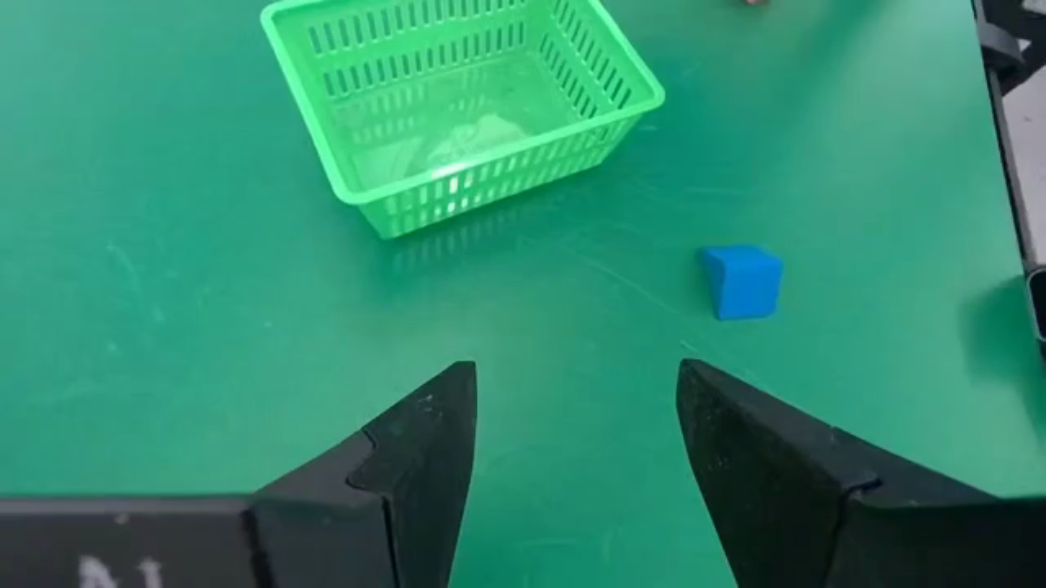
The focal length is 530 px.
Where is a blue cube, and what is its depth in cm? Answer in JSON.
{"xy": [744, 278], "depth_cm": 25.1}
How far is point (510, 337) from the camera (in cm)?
24.3
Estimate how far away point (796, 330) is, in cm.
26.2
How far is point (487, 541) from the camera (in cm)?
20.5
